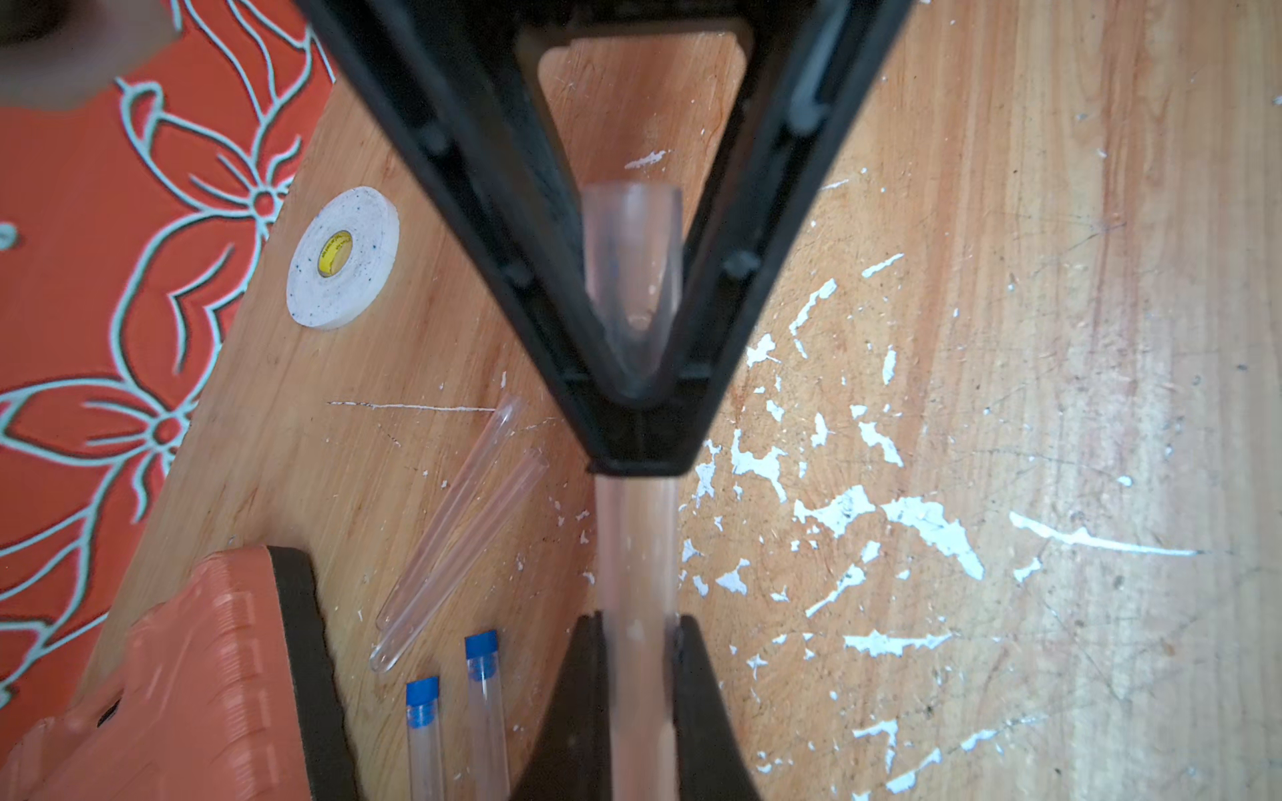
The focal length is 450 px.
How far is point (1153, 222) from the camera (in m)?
0.177
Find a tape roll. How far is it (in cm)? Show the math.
Location: (331, 288)
Edges: (310, 326), (377, 192)
Size in pixels = sqrt((377 - 310)^2 + (326 - 192)^2) = 150 px
Real size: about 12.0 cm
Depth = focal length * real size / size in pixels = 450 * 12.0 / 150 = 36.0 cm
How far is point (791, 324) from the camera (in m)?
0.223
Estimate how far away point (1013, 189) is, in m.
0.200
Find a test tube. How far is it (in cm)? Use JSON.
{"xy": [483, 643], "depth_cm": 23.1}
